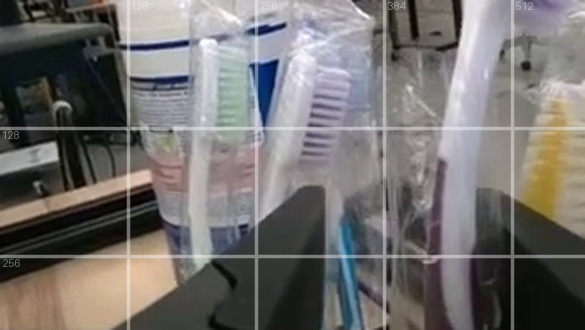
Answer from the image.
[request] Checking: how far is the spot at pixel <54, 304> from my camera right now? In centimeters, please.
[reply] 46.9 centimeters.
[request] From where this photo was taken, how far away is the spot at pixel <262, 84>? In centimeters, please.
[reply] 35.3 centimeters.
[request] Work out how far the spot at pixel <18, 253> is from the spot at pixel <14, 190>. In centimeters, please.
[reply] 276.5 centimeters.
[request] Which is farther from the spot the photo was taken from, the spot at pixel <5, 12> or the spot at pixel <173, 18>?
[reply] The spot at pixel <5, 12>.
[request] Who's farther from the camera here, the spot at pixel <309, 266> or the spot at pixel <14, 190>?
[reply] The spot at pixel <14, 190>.
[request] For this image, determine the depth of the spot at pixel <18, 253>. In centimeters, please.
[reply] 52.3 centimeters.
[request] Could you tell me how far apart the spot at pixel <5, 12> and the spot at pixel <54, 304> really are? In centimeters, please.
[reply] 98.0 centimeters.
